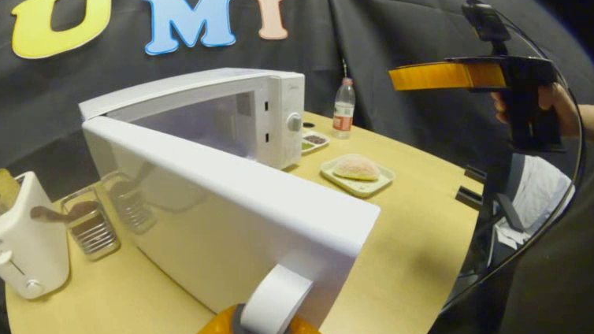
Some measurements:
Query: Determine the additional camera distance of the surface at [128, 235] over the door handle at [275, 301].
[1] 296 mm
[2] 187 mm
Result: 1
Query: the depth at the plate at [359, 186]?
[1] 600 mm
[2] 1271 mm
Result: 1
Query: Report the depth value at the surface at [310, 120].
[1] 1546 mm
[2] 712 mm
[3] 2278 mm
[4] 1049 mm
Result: 4
